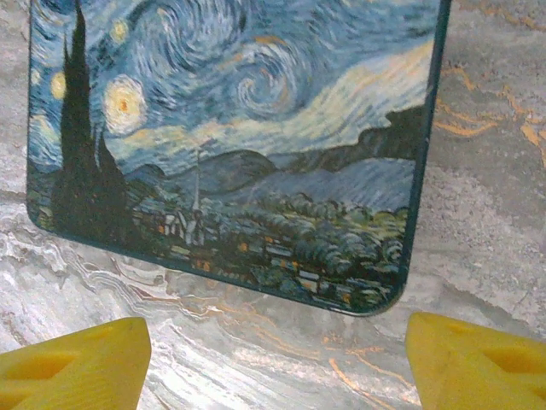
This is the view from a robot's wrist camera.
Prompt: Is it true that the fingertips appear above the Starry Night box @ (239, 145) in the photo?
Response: No

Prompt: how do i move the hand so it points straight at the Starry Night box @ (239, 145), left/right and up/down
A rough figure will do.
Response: Left 13 millimeters, up 42 millimeters

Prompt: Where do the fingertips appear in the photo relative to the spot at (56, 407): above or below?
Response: Above

